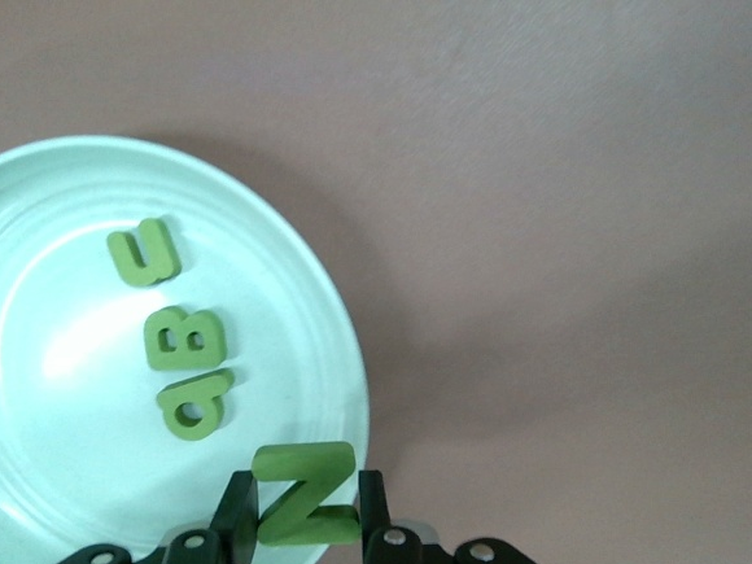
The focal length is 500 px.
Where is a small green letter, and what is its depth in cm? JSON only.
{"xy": [162, 265], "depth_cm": 19.3}
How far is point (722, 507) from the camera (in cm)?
19.7
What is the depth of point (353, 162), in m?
0.19
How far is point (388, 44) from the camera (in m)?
0.18
